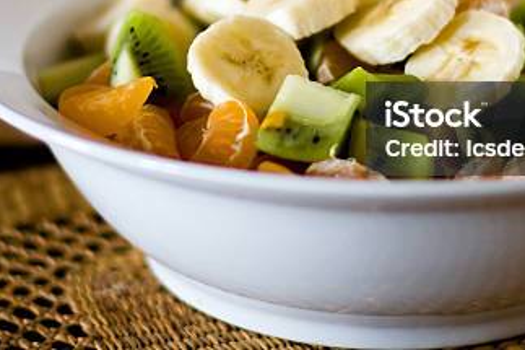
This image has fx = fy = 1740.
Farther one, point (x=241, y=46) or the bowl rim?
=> point (x=241, y=46)
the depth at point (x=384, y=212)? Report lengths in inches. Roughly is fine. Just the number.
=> 16
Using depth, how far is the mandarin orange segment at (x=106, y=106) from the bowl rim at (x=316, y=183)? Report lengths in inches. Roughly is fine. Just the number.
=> 3
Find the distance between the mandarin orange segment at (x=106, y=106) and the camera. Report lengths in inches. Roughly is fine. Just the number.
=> 18
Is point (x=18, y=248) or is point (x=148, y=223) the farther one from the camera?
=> point (x=18, y=248)
